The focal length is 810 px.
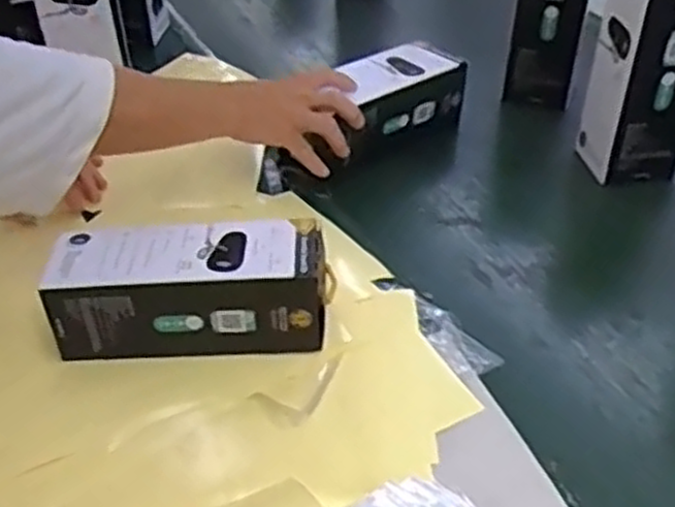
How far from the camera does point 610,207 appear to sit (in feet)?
2.772

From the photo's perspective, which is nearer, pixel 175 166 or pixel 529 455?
pixel 529 455

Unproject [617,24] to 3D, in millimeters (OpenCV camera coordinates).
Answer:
(257, -210, 789)

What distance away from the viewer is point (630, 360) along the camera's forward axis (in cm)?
64.3

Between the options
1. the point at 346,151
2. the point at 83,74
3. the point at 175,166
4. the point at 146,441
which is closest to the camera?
the point at 146,441

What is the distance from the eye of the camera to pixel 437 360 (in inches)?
24.09

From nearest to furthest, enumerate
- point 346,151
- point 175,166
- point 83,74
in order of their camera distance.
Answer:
point 83,74 < point 175,166 < point 346,151

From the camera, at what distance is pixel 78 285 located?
0.571m

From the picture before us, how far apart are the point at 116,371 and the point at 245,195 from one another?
0.863 feet

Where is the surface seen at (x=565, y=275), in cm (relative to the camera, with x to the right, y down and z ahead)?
(24.0, 2.4, 87.5)

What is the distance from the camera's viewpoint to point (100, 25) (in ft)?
2.953

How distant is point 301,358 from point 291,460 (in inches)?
3.31

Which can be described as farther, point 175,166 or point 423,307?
point 175,166

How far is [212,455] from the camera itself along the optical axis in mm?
550

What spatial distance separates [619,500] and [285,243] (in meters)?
0.306

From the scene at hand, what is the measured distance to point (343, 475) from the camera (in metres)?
0.533

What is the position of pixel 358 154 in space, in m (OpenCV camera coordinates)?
(0.021, -0.099, 0.835)

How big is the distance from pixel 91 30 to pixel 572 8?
51.9cm

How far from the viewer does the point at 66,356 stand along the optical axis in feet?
1.988

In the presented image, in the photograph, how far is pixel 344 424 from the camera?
1.850ft

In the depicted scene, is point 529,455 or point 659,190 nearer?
point 529,455

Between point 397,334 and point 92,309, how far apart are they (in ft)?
0.764

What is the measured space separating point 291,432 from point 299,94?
13.32 inches
